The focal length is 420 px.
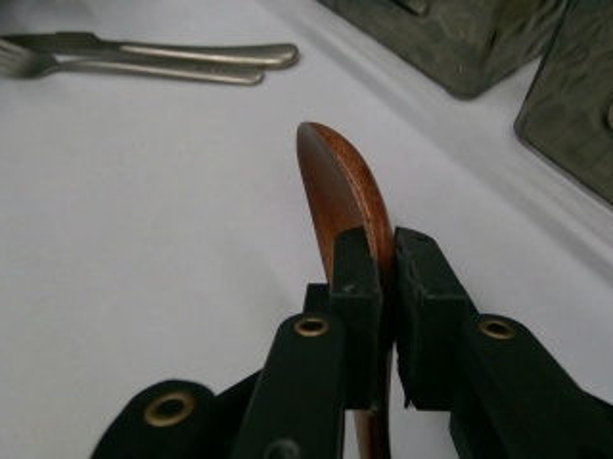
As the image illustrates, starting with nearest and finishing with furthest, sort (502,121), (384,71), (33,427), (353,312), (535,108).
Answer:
(353,312) → (33,427) → (535,108) → (502,121) → (384,71)

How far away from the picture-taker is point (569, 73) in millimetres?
152

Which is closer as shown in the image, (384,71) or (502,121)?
(502,121)

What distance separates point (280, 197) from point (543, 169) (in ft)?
0.394

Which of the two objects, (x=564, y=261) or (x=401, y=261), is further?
(x=564, y=261)

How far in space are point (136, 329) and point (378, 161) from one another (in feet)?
0.413

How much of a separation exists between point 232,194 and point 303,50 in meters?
0.107

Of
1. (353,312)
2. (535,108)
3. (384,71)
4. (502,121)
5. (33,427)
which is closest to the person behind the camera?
(353,312)

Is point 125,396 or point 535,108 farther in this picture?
point 535,108

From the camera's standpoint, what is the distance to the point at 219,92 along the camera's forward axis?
23.4 centimetres

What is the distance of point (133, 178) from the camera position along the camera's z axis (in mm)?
208

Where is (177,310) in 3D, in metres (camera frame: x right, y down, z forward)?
(-0.051, 0.032, 0.168)

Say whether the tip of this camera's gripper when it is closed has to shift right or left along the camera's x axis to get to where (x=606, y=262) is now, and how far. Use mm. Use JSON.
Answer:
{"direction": "right", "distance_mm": 101}

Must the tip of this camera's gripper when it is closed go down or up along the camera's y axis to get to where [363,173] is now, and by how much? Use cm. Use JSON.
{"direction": "up", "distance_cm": 2.4}

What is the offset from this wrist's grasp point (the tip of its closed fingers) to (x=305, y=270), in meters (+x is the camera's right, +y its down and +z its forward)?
(-0.018, 0.008, 0.058)

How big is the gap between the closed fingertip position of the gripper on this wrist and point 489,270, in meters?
0.073

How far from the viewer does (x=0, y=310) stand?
0.179 meters

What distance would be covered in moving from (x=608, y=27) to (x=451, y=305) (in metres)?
0.126

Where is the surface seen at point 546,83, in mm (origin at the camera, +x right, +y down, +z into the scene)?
(98, -60, 162)

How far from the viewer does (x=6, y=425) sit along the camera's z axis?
0.504ft

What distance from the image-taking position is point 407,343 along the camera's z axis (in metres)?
0.079

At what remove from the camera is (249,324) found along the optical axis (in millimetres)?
161

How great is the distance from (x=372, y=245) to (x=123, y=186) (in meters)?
0.153

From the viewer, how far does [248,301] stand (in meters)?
0.166

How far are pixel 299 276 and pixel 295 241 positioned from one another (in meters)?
0.016

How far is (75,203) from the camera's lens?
204mm

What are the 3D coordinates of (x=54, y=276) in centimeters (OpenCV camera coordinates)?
(-10.7, 2.0, 18.4)
